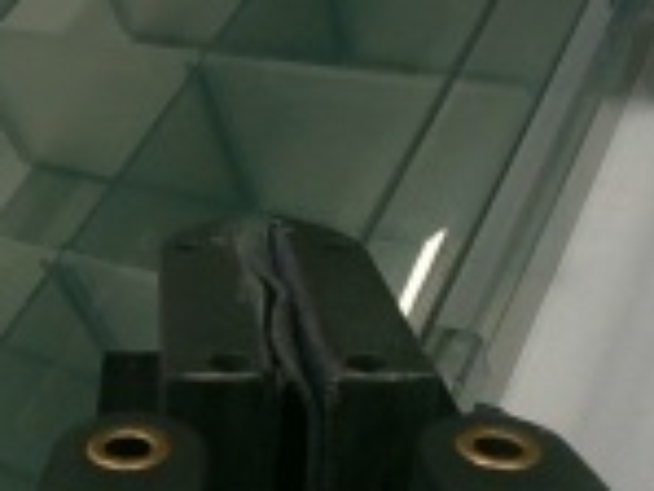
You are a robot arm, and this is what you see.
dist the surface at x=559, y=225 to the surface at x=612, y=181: 2.9 cm
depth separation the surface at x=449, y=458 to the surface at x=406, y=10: 13.3 cm
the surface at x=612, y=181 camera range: 19.4 cm
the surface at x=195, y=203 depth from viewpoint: 18.1 cm
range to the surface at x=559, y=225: 17.0 cm
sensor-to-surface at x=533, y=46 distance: 15.4 cm
